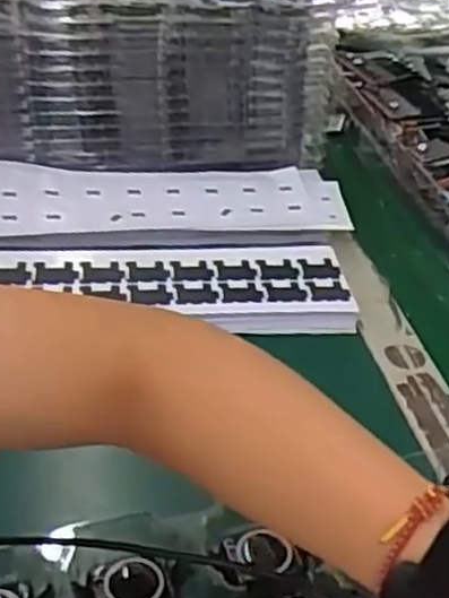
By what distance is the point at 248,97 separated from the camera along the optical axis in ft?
2.44

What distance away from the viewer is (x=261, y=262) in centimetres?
65.9

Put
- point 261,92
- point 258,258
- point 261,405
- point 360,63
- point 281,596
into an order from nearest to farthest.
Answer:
point 261,405 < point 281,596 < point 258,258 < point 261,92 < point 360,63

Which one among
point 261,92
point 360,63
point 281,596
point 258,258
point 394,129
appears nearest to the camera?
point 281,596

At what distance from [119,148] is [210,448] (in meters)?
0.45

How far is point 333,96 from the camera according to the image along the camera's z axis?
99.9 cm

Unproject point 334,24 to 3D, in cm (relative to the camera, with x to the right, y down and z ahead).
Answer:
(16.7, -41.9, 126.9)

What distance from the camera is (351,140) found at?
0.95 meters

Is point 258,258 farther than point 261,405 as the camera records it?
Yes

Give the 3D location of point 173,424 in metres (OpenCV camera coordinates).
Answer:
(-0.020, 0.050, 0.341)

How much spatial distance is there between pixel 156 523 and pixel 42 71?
0.41 metres

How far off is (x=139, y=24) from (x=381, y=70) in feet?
1.25

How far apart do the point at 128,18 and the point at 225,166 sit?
0.15m

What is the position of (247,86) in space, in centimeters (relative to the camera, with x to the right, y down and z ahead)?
(2.0, -18.7, 73.9)

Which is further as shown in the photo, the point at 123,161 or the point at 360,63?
the point at 360,63

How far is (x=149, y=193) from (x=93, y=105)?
88mm

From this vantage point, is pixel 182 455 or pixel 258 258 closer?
pixel 182 455

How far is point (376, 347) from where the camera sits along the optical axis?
1.975ft

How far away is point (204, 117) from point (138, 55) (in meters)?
0.08

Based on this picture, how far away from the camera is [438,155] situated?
81.1 cm

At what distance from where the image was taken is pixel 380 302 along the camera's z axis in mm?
653

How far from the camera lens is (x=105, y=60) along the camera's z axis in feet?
2.28

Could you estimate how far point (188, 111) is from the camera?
736 mm
